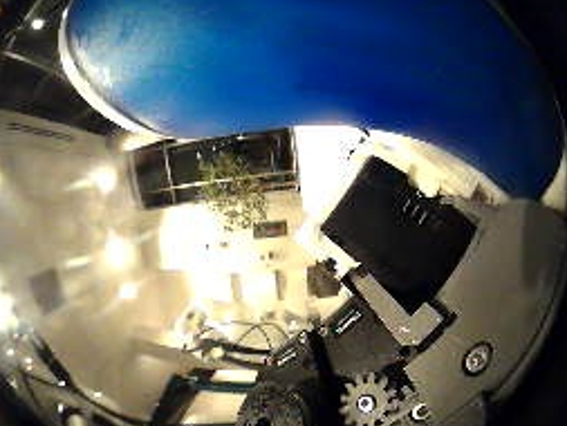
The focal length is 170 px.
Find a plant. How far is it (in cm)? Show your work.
Pixel: (234, 191)
Endpoints: (215, 157), (250, 227)
Apparent span = √((250 - 215)² + (227 - 157)²) = 78 px
Real span ≈ 116.3 cm
Distance = focal length · real span / apparent span = 170 · 116.3 / 78 = 253.5 cm
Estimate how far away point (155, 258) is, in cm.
319.1
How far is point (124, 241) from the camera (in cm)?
275.6
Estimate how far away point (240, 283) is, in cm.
328.5
